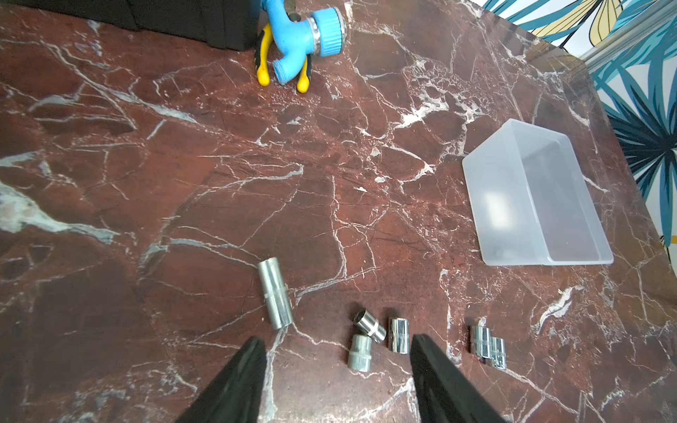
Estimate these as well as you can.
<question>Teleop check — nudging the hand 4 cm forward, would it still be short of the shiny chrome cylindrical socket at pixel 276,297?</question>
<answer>Yes</answer>
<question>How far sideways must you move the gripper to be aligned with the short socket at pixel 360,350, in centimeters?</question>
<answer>Right by 1.8 cm</answer>
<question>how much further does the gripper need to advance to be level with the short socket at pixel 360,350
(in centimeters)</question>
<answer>5.8 cm</answer>
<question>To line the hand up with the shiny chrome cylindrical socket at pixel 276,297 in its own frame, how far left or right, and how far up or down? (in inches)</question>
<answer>Left by 1.8 in, then down by 1.8 in</answer>
